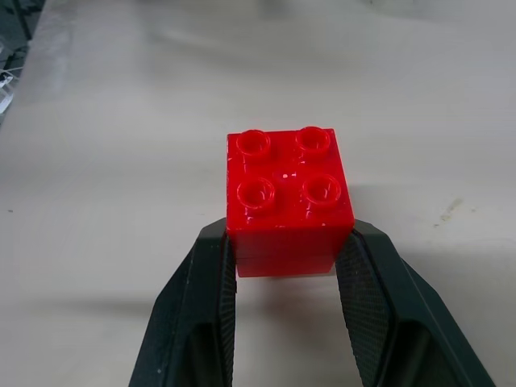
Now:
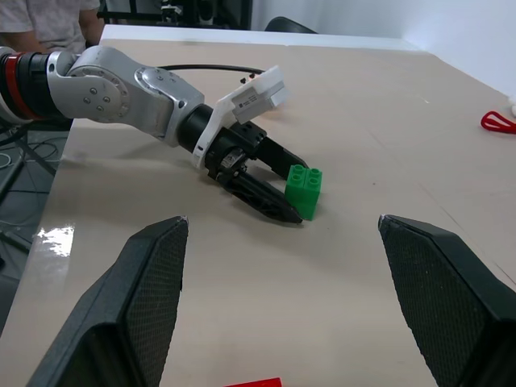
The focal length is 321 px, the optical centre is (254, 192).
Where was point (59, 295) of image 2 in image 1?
[60, 87]
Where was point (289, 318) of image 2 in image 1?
[356, 96]
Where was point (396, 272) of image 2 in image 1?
on the gripper
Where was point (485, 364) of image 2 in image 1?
on the gripper
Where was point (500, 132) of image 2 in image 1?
out of view
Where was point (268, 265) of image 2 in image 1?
[326, 40]
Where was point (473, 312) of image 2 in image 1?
on the gripper
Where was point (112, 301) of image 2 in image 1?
on the gripper
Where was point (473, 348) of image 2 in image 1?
on the gripper
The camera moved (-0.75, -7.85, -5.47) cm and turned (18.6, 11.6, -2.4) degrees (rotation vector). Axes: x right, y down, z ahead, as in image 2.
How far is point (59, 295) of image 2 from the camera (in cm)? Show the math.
Match in image 1: (60, 87)
Lens distortion: small
Without the rotation = (60, 87) rotated by (-18.6, -11.6, 2.4) degrees = (-24, 177)
Shift in y = 177 − 295 = -118 px
Pixels from centre = 177 − 192 = -15 px
Depth = (focal length × move down − pixels from centre × move ahead) ÷ shift = (321 × (-7.85) − (-15) × (-5.47)) ÷ (-118) = (-2519.85 − 82.05) ÷ (-118) = -2601.9 ÷ (-118) = 22.1 cm
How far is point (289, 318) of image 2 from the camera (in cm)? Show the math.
Match in image 1: (356, 96)
Lens distortion: small
Without the rotation = (356, 96) rotated by (-18.6, -11.6, 2.4) degrees = (286, 208)
Shift in y = 208 − 318 = -110 px
Pixels from centre = 208 − 192 = 16 px
Depth = (focal length × move down − pixels from centre × move ahead) ÷ shift = (321 × (-7.85) − 16 × (-5.47)) ÷ (-110) = (-2519.85 − (-87.52)) ÷ (-110) = -2432.33 ÷ (-110) = 22.1 cm
